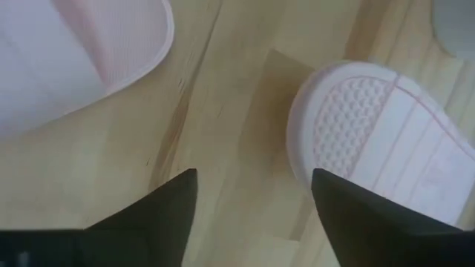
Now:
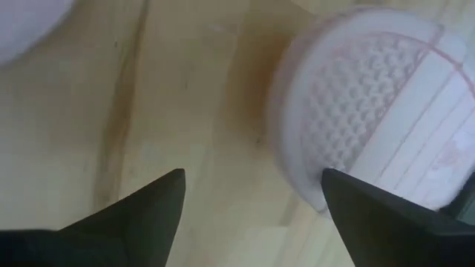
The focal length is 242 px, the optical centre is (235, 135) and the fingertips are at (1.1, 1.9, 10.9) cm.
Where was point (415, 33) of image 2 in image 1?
[382, 76]
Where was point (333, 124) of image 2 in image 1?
[335, 138]
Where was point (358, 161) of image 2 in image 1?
[356, 168]
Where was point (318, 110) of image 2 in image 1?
[324, 127]
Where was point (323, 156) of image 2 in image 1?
[330, 162]
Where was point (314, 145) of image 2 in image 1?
[323, 153]
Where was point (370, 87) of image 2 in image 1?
[358, 111]
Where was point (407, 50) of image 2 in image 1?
[379, 87]
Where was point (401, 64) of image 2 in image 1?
[377, 96]
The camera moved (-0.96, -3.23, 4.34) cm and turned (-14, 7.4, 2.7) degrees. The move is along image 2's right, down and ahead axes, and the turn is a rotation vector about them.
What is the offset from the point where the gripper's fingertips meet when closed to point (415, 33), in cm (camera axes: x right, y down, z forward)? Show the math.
In image 1: (382, 76)
Lens distortion: small
With the camera's turn undone = (382, 76) rotated by (14, -7.4, -2.7) degrees = (349, 8)
Shift in x = 349 - 415 = -66 px
Pixels from centre = 349 - 235 = 114 px
Depth = (focal length · move right - pixels from centre · move ahead) / shift = (242 · (-0.96) - 114 · 4.34) / (-66) = (-232.32 - 494.76) / (-66) = -727.08 / (-66) = 11.0 cm
Right of the camera = (x - centre x) · depth / focal length = (415 - 235) · 11.0 / 242 = 8.2 cm
Down from the camera = (y - centre y) · depth / focal length = (33 - 135) · 11.0 / 242 = -4.6 cm
From the fingertips = (right, down, depth) - fingertips = (8.2, -4.6, 11.0) - (1.1, 1.9, 10.9) = (7.1, -6.5, 0.1) cm
If I closed now, would that point be between the fingertips? no
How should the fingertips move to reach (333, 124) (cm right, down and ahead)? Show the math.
In image 1: (335, 138)
Lens distortion: small
With the camera's turn undone = (335, 138) rotated by (14, -7.4, -2.7) degrees = (301, 75)
Shift in y = 75 - 124 = -49 px
Pixels from centre = 75 - 135 = -60 px
Depth = (focal length · move down - pixels from centre · move ahead) / shift = (242 · (-3.23) - (-60) · 4.34) / (-49) = (-781.66 - (-260.4)) / (-49) = -521.26 / (-49) = 10.6 cm
Right of the camera = (x - centre x) · depth / focal length = (333 - 235) · 10.6 / 242 = 4.3 cm
Down from the camera = (y - centre y) · depth / focal length = (124 - 135) · 10.6 / 242 = -0.5 cm
From the fingertips = (right, down, depth) - fingertips = (4.3, -0.5, 10.6) - (1.1, 1.9, 10.9) = (3.2, -2.4, -0.3) cm
If I closed now, would that point be between the fingertips? no
